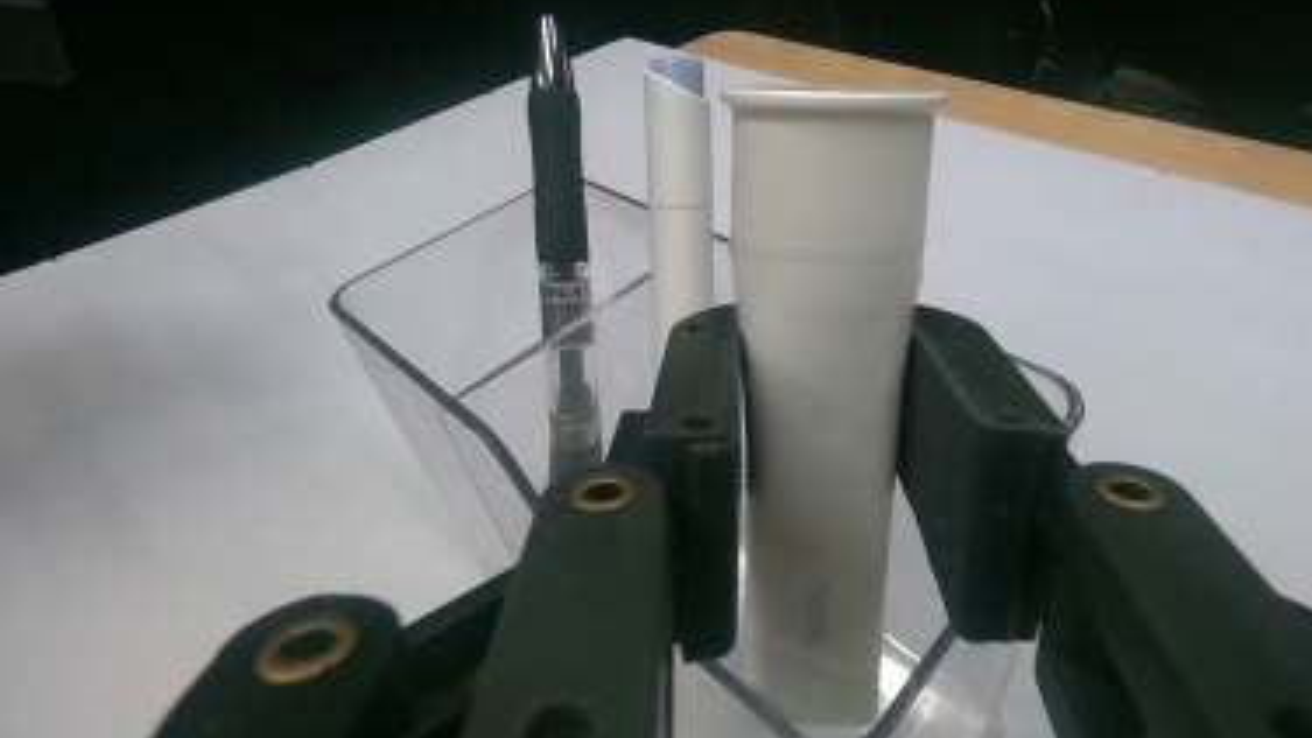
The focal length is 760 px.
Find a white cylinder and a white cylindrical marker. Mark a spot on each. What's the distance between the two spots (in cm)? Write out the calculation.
White cylinder: at (830, 145), depth ≈ 7.8 cm
White cylindrical marker: at (676, 110), depth ≈ 14.0 cm
Offset across the image ≈ 3.0 cm
Depth offset = 14.0 - 7.8 = 6.2 cm
Total distance = √(offset across the image² + depth offset²) = √(3.0² + 6.2²) = 6.9 cm
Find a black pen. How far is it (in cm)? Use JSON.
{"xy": [554, 106], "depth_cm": 16.9}
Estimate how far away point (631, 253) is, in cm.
17.4
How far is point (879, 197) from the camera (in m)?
0.079
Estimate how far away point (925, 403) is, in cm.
8.6
